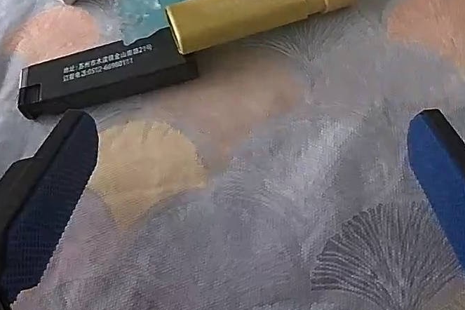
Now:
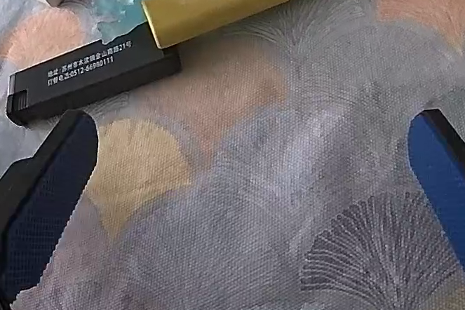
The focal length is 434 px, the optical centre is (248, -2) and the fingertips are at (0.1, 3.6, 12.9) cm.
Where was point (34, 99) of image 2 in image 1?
[48, 94]
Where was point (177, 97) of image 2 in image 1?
[194, 102]
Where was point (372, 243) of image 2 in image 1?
[380, 247]
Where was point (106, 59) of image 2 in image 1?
[126, 60]
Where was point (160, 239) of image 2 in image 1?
[173, 238]
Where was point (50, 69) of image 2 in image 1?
[65, 65]
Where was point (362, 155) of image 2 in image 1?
[372, 166]
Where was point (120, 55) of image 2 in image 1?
[140, 57]
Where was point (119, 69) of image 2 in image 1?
[137, 71]
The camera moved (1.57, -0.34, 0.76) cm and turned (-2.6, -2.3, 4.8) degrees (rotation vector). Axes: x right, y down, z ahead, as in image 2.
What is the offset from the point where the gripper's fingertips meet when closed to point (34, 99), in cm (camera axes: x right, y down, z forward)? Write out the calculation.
In image 1: (48, 94)
Lens distortion: too large to triangulate
Depth ≈ 16.2 cm
Right of the camera ≈ -8.9 cm
Down from the camera ≈ 4.2 cm
From the fingertips = (right, down, depth) − fingertips = (-8.9, 4.2, 16.2) − (0.1, 3.6, 12.9) = (-9.0, 0.6, 3.3) cm
Between the fingers? no
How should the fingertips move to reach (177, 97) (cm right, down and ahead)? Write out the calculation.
In image 1: (194, 102)
Lens distortion: small
With the camera's turn undone = (194, 102) rotated by (2.6, 2.3, -4.8) degrees = (220, 84)
Shift in x = 220 − 177 = 43 px
Pixels from centre = 220 − 248 = -28 px
Depth = (focal length × move right − pixels from centre × move ahead) ÷ shift = (434 × 1.57 − (-28) × 0.76) ÷ 43 = (681.38 − (-21.28)) ÷ 43 = 702.66 ÷ 43 = 16.3 cm
Right of the camera = (x − centre x) × depth ÷ focal length = (177 − 248) × 16.3 ÷ 434 = -2.7 cm
Down from the camera = (y − centre y) × depth ÷ focal length = (97 − (-2)) × 16.3 ÷ 434 = 3.7 cm
From the fingertips = (right, down, depth) − fingertips = (-2.7, 3.7, 16.3) − (0.1, 3.6, 12.9) = (-2.8, 0.1, 3.4) cm
Between the fingers? no
